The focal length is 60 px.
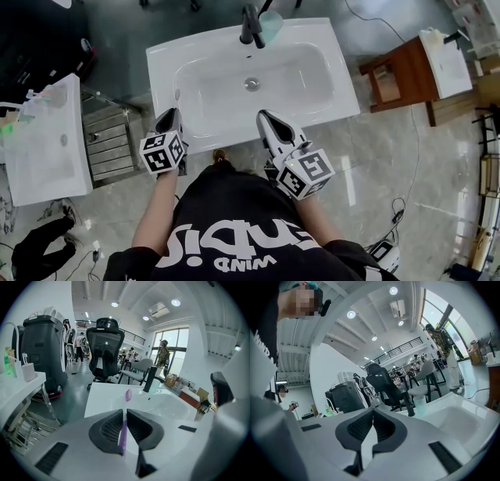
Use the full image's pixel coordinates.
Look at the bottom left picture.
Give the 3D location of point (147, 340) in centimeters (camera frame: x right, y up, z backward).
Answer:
(229.6, 387.9, -493.1)

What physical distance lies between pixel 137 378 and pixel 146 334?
6.734 metres

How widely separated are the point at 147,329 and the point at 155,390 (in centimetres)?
670.8

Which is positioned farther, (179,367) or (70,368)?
(179,367)

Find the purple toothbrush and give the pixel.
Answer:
[128,395]

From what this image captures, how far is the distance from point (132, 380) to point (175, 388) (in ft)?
8.130

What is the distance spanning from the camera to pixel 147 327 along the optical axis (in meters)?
4.583

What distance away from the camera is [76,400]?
678 mm

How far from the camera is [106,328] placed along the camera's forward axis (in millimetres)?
498

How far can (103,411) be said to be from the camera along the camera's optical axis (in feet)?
0.572

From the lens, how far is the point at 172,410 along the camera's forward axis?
1.203ft

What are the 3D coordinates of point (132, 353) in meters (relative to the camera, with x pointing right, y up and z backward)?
(0.523, 1.723, -3.544)

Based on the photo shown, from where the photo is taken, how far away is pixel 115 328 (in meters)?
0.534

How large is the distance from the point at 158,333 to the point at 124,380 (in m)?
5.823

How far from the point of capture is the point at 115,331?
534 millimetres

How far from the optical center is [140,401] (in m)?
0.342

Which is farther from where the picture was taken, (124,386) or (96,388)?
(124,386)

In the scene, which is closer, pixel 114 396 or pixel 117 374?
pixel 114 396
